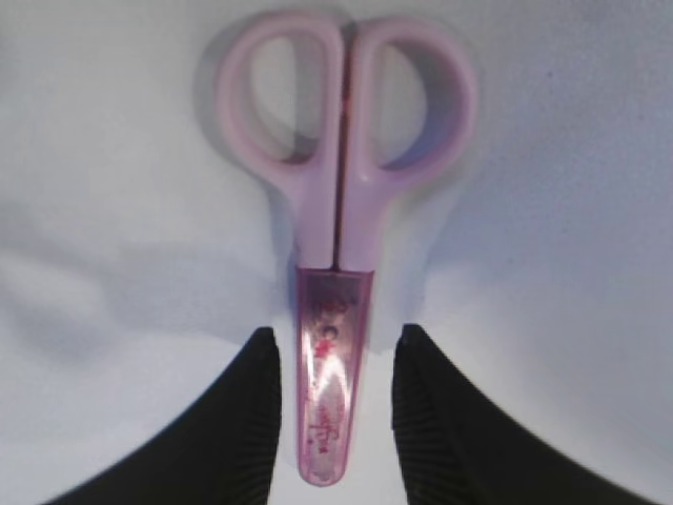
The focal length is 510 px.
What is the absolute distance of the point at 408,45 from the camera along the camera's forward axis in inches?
4.08

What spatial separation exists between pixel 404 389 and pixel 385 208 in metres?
0.038

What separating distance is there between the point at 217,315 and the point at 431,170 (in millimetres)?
64

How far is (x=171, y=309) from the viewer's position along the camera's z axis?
0.130 m

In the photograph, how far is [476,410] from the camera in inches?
3.22

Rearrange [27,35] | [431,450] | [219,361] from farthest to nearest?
[219,361] → [27,35] → [431,450]

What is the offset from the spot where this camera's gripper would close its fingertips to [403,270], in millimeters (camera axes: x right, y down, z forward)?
(17, -16, 3)

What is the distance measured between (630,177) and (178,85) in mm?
100

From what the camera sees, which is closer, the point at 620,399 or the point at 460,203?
the point at 460,203

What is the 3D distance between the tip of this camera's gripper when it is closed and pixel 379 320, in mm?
15

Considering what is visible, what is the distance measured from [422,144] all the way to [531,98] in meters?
0.024

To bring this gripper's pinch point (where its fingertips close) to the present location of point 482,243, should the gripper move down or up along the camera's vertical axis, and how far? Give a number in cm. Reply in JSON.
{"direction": "up", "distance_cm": 2.3}

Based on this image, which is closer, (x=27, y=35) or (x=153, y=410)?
(x=27, y=35)

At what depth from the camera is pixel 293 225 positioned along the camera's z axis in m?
0.116

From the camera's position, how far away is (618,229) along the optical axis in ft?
0.392

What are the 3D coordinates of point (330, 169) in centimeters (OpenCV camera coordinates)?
(-0.2, -1.3, 10.9)

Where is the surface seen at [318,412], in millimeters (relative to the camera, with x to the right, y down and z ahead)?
(-5, 47, 135)

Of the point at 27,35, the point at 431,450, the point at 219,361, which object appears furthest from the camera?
the point at 219,361

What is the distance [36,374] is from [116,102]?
0.258 feet

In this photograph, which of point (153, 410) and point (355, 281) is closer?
point (355, 281)

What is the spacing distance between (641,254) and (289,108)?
0.088m

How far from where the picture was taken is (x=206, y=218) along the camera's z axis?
120 millimetres

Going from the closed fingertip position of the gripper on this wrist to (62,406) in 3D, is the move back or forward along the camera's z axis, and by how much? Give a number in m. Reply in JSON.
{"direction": "forward", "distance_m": 0.022}

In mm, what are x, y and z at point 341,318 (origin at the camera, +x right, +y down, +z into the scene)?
(1, 20, 123)

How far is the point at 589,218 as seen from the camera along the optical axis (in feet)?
0.389

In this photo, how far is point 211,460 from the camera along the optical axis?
6.9 cm

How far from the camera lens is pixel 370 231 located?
11.5 cm
